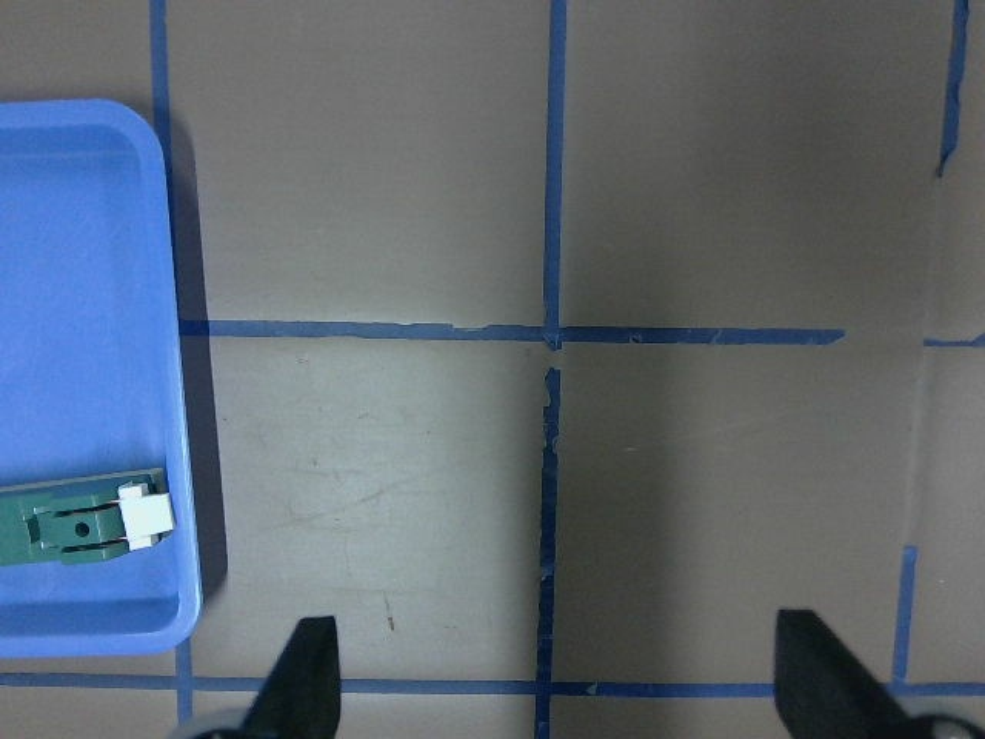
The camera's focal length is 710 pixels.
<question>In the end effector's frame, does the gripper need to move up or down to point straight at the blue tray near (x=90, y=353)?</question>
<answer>up</answer>
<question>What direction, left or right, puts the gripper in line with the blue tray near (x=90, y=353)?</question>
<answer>left</answer>
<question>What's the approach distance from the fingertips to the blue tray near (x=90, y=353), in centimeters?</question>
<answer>29.8</answer>
